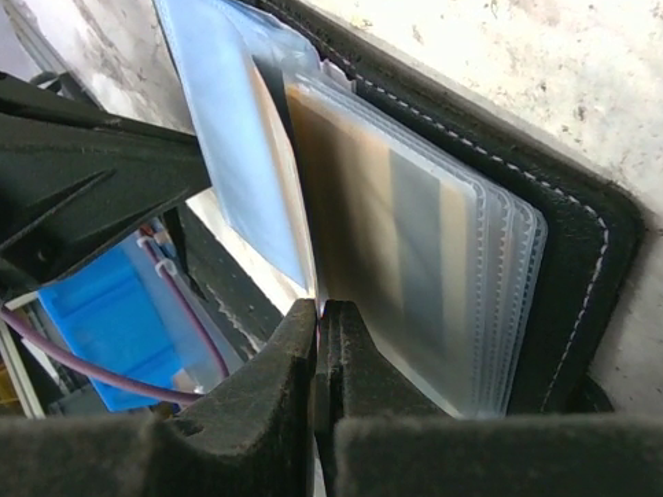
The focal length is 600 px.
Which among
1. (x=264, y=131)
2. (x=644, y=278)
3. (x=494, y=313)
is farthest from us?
(x=264, y=131)

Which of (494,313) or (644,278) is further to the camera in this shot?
(494,313)

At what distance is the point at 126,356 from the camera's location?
811 mm

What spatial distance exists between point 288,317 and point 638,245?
7.1 cm

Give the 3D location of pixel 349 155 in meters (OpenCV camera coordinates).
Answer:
(0.004, -0.020, 0.125)

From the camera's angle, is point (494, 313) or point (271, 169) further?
point (271, 169)

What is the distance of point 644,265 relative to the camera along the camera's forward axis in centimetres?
8.3

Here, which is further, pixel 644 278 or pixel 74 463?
pixel 644 278

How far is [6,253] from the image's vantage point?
20.7 cm

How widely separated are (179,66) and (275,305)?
0.401 ft

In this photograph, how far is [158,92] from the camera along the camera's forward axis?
0.264 meters

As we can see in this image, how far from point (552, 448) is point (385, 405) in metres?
0.049

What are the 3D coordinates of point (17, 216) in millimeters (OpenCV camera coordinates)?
(-109, -11, 209)

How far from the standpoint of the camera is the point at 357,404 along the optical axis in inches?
3.20

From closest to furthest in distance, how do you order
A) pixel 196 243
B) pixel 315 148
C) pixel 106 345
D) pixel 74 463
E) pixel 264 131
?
pixel 74 463 < pixel 315 148 < pixel 264 131 < pixel 196 243 < pixel 106 345

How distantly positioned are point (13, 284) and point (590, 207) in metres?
0.206

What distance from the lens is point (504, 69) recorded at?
0.088m

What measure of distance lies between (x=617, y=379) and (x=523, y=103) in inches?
1.97

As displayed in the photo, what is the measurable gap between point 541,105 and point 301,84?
2.31 inches

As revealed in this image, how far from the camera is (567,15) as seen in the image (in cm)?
7.4

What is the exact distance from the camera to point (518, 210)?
0.092m

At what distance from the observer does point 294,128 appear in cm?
14.0

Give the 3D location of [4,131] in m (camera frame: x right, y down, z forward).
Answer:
(-0.102, -0.037, 0.187)
